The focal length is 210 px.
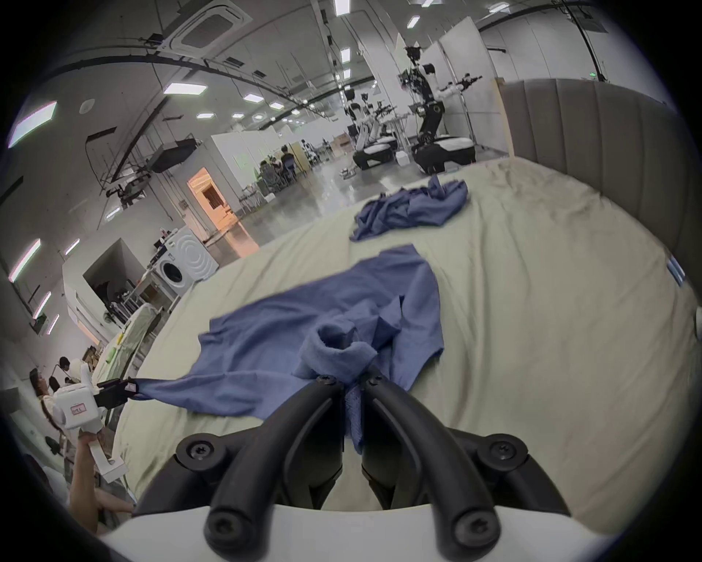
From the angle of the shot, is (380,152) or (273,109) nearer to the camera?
(380,152)

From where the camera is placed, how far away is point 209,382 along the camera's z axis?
12.78 inches

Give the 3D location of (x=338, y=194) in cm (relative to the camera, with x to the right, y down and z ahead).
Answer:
(-18.3, -129.1, 292.0)

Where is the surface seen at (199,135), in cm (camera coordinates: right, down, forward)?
(-543.4, -525.2, 488.9)

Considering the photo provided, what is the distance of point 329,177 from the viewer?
4387mm

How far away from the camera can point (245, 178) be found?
20.062 ft

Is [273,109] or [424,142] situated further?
[273,109]

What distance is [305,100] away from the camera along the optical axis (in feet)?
17.61

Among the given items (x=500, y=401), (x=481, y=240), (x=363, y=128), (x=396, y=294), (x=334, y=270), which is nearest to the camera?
(x=500, y=401)

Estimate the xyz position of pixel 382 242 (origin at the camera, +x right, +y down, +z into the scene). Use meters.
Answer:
(0.079, -0.099, 0.511)

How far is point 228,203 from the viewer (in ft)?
20.37

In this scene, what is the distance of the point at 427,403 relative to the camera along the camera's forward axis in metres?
0.21

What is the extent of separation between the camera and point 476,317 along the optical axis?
0.26 m

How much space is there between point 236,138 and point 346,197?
21.167ft

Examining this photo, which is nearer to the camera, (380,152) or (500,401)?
(500,401)

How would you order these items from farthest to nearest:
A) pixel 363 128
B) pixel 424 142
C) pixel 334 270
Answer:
pixel 363 128, pixel 424 142, pixel 334 270

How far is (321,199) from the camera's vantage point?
318.4 centimetres

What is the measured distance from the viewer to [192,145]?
4648 millimetres

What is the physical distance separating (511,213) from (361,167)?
3.66 meters

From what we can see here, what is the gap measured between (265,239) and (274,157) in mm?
4941

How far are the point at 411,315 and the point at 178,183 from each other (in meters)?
9.02

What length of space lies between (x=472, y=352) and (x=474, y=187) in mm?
557

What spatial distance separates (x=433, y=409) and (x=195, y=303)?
1.03m
